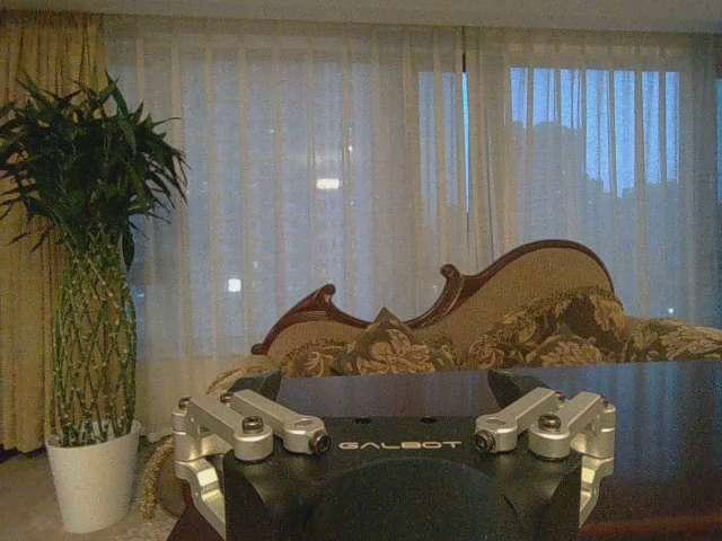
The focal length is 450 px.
- Which is the more distant of the surface at (205, 301) and the tabletop at (643, 395)?
a) the tabletop at (643, 395)
b) the surface at (205, 301)
- b
- Would you say the surface at (389, 362) is behind the surface at (222, 150), depth-wise, from the camera's view?
a) No
b) Yes
- a
- How far is the surface at (428, 149) from where the picture was taken?
a) 2.7 meters
b) 1.6 meters
- a
- Find the depth of the surface at (155, 100).
a) 2.5 meters
b) 1.3 meters
- a
